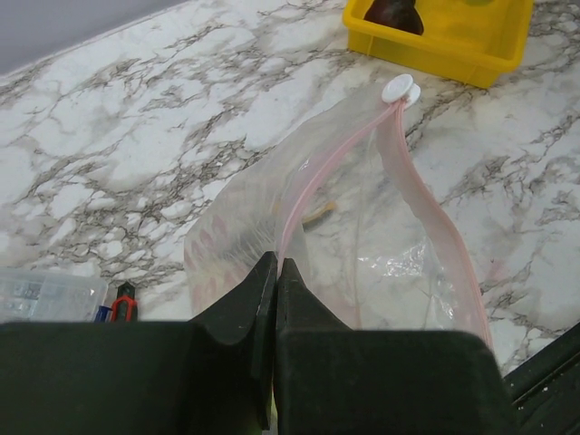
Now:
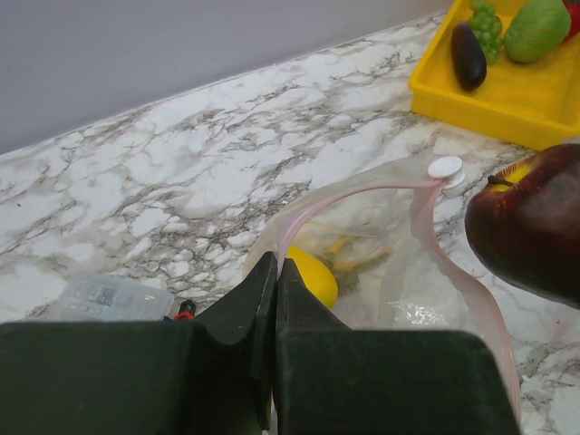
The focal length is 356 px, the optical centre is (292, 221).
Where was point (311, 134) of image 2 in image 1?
[241, 83]
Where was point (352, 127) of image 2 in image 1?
[286, 72]
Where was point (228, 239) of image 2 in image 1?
[162, 211]
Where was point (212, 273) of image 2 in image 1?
[149, 250]
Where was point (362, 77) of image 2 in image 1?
[294, 11]
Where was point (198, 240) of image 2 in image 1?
[128, 216]
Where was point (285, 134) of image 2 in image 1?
[213, 85]
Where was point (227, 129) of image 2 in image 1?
[146, 83]
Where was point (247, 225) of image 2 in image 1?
[181, 193]
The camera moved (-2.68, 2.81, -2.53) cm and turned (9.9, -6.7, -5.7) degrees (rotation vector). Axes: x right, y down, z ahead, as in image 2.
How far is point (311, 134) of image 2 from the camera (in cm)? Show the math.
Same point in image 1: (241, 83)
Lens distortion: small
Corrected for the turn = (241, 83) rotated by (-9.9, 6.7, 5.7) degrees = (295, 149)
Shift in x = 295 - 311 = -16 px
Pixels from centre = 295 - 292 = 3 px
Depth = (focal length * move right - pixels from centre * move ahead) / shift = (356 * (-2.68) - 3 * (-2.53)) / (-16) = (-954.08 - (-7.59)) / (-16) = -946.49 / (-16) = 59.2 cm
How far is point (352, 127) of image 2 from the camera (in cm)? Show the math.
Same point in image 1: (286, 72)
Lens distortion: small
Corrected for the turn = (286, 72) rotated by (-9.9, 6.7, 5.7) degrees = (338, 141)
Shift in x = 338 - 352 = -14 px
Pixels from centre = 338 - 292 = 46 px
Depth = (focal length * move right - pixels from centre * move ahead) / shift = (356 * (-2.68) - 46 * (-2.53)) / (-14) = (-954.08 - (-116.38)) / (-14) = -837.7 / (-14) = 59.8 cm
